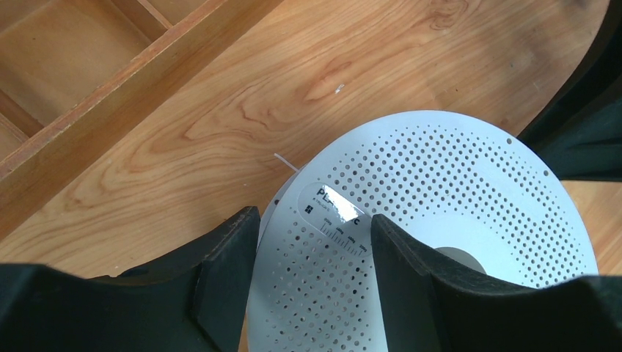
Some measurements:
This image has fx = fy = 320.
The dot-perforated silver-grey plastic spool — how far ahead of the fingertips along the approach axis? approx. 1.1 in
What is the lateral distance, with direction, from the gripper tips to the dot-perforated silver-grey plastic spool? 2.3 in to the right
